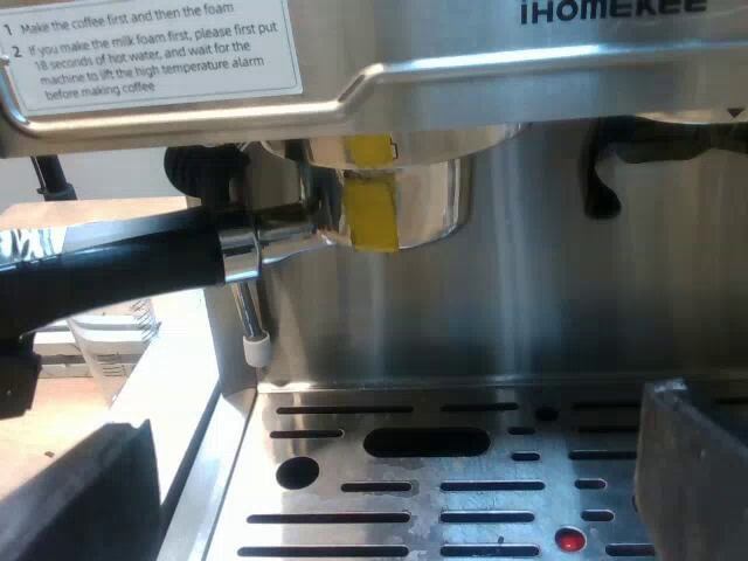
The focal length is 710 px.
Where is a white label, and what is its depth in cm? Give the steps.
Location: (146, 46)
Opposite edges: (9, 62), (292, 39)
Apparent size = √((292 − 9)² + (62 − 39)²) = 284 px
Physical size ≈ 6.8 cm
Depth = focal length × physical size / apparent size = 710 × 6.8 / 284 = 17.0 cm
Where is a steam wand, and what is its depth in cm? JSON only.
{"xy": [248, 310], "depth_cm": 33.0}
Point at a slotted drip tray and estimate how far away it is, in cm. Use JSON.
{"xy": [466, 469], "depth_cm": 30.2}
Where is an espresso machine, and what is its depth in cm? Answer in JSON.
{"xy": [504, 292], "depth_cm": 32.6}
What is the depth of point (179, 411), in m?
0.360
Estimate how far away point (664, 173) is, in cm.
29.2
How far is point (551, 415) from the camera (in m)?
0.326
